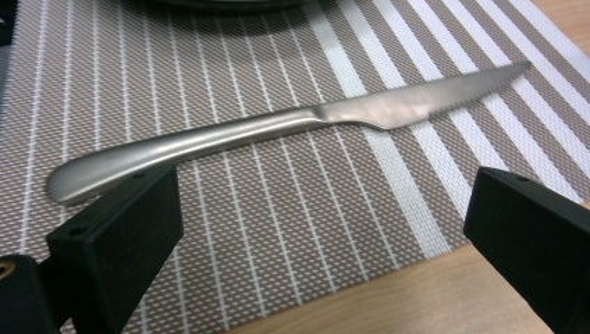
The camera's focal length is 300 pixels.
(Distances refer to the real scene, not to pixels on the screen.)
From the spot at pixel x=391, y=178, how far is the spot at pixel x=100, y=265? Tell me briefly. Close to 108mm.
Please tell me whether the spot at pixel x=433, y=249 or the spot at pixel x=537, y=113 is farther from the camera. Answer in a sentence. The spot at pixel x=537, y=113 is further.
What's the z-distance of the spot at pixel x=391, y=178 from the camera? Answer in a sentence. I'd say 130mm.
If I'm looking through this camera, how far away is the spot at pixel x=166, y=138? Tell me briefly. About 126mm.
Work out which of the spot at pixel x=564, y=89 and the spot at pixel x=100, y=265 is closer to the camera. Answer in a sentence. The closer one is the spot at pixel x=100, y=265.
